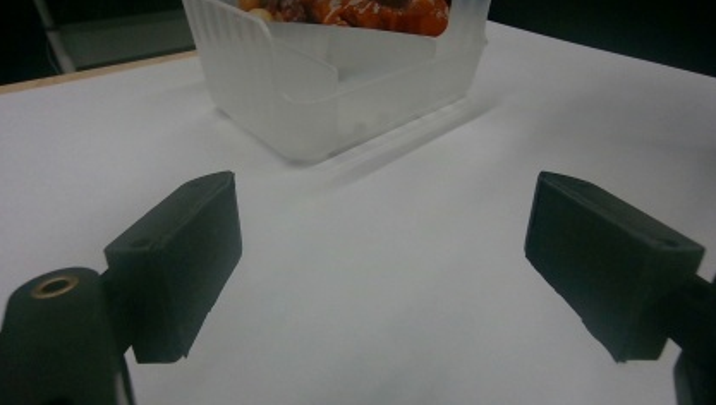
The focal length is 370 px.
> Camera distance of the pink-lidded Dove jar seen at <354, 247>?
not found
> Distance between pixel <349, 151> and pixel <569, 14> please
56.7cm
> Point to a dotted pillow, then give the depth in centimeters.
not in view
